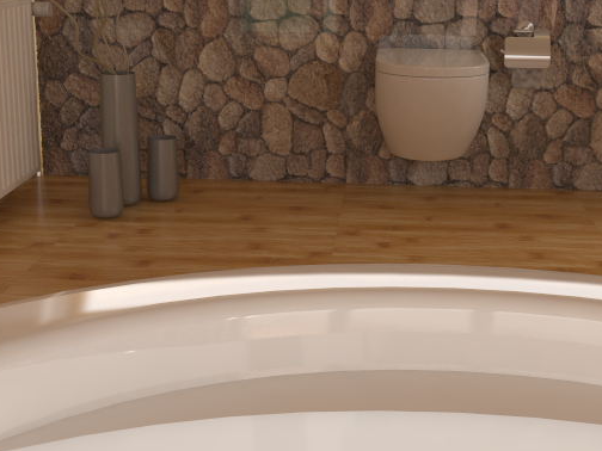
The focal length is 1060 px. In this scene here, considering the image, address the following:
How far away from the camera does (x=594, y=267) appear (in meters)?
3.01

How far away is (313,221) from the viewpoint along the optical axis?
3.45m

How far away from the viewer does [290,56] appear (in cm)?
381

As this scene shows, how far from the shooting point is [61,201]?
3.67 metres

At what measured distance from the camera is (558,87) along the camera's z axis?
376cm

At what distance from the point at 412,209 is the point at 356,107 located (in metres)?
0.48

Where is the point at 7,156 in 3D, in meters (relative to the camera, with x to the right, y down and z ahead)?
(-0.92, -0.22, 3.34)

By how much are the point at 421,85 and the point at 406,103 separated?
82mm

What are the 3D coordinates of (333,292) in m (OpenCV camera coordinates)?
(0.02, 0.05, 0.74)

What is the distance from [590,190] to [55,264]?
196 cm

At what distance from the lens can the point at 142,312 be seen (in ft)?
2.29

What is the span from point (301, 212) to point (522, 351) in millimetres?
2821

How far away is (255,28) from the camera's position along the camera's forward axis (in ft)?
12.4

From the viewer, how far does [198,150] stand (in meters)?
3.93

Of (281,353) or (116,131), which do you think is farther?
(116,131)

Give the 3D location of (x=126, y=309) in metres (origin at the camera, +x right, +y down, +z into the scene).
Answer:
(-0.12, 0.06, 0.70)

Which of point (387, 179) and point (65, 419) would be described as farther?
point (387, 179)

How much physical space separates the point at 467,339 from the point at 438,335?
2 centimetres

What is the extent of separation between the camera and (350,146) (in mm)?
3881

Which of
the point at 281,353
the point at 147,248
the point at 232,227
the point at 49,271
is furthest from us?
the point at 232,227

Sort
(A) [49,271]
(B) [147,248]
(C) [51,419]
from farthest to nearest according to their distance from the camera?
(B) [147,248], (A) [49,271], (C) [51,419]

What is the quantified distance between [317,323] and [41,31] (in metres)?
3.37
